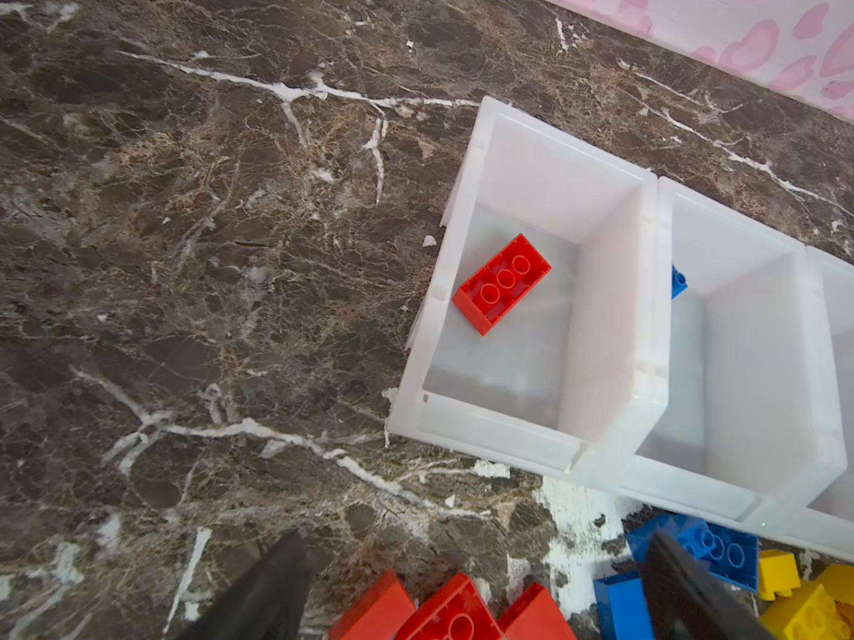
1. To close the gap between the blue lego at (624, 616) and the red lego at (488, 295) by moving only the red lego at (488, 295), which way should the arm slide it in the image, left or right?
Right
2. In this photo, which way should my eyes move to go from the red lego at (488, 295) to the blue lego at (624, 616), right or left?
Right
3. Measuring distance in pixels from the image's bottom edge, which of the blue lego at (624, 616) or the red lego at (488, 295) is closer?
The blue lego
